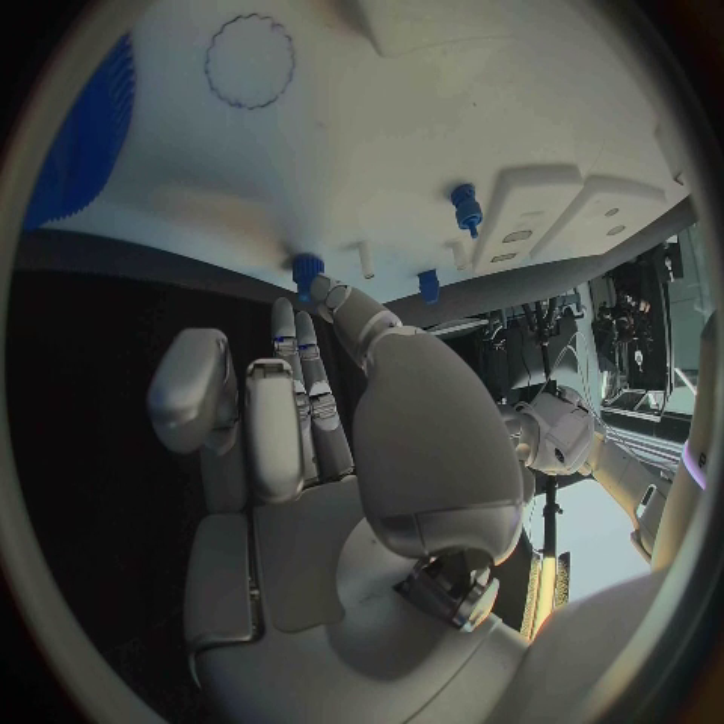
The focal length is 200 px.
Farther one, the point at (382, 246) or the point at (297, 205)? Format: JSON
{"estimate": "point at (382, 246)"}
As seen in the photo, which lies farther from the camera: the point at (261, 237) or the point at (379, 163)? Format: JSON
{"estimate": "point at (261, 237)"}
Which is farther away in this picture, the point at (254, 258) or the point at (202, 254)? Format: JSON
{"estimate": "point at (254, 258)"}
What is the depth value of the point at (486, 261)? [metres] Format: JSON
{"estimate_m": 0.159}
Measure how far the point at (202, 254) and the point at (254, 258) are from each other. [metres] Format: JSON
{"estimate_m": 0.032}
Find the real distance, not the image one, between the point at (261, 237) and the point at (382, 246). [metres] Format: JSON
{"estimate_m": 0.081}
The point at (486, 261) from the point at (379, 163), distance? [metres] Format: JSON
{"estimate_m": 0.145}
